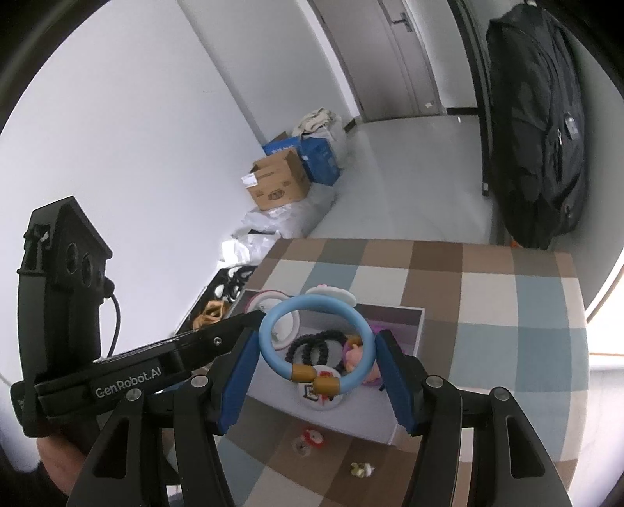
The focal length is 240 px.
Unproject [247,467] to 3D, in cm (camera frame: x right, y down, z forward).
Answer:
(-6.9, 19.0, 16.8)

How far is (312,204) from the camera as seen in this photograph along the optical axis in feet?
3.648

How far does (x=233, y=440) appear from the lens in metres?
0.193

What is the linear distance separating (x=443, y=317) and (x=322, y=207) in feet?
3.319

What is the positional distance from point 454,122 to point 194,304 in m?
2.285

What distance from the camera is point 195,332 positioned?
0.366 feet

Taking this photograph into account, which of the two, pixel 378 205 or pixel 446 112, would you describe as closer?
pixel 378 205

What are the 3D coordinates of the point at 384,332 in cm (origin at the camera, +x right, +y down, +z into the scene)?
(3.2, 3.0, 11.3)

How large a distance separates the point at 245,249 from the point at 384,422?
101.5 centimetres

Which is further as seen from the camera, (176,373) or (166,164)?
(166,164)

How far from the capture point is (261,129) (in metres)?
1.227

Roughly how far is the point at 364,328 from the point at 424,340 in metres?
0.116

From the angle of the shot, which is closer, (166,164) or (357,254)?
(357,254)

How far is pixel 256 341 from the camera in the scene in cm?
11.1

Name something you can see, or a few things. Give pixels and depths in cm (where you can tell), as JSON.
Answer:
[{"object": "white badge", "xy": [316, 398]}, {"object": "light blue bangle", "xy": [273, 351]}, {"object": "tray", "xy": [410, 324], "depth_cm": 17.8}]

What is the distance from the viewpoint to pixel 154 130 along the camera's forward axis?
71.4 centimetres

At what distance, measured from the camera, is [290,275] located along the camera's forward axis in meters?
0.333

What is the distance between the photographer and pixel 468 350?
176mm
